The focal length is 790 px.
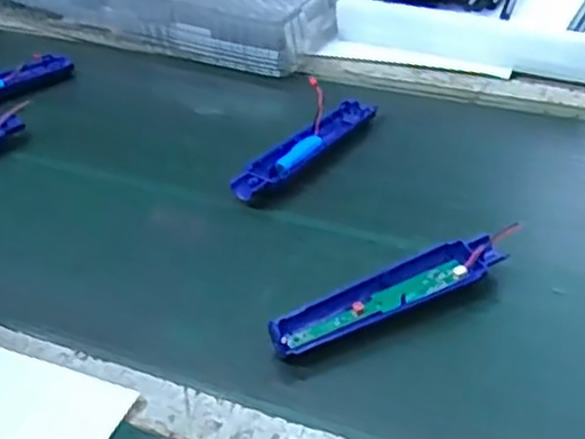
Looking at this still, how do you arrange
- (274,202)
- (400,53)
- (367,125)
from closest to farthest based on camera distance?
(274,202) → (367,125) → (400,53)

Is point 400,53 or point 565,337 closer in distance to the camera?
point 565,337

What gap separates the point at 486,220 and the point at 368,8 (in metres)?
0.324

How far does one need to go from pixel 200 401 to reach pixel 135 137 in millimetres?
356

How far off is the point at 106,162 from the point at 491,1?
0.445 m

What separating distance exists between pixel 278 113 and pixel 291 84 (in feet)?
0.179

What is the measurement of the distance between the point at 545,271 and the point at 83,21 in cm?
63.9

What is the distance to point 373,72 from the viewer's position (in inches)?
31.86

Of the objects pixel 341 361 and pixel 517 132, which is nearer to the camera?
pixel 341 361

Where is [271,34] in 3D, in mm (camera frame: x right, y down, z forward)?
(-22, -188, 801)

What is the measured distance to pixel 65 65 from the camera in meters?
0.872

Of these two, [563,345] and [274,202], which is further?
[274,202]

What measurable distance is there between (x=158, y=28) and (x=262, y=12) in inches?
4.84

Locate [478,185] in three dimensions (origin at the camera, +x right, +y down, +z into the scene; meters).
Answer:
(0.161, -0.029, 0.677)

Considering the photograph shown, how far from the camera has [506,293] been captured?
0.551 meters

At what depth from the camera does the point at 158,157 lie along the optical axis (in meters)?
0.749

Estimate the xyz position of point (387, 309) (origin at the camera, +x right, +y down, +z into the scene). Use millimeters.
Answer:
(65, 61, 537)

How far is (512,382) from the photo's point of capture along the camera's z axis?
1.809 feet

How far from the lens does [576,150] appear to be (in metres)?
0.690

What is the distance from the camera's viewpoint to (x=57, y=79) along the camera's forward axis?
87.5 centimetres

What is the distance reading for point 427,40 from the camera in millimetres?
833

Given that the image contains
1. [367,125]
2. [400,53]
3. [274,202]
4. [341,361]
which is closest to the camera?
[341,361]

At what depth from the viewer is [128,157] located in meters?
0.749
